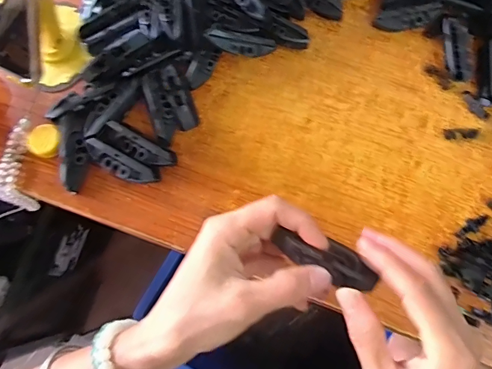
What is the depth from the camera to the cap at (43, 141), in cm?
36.5
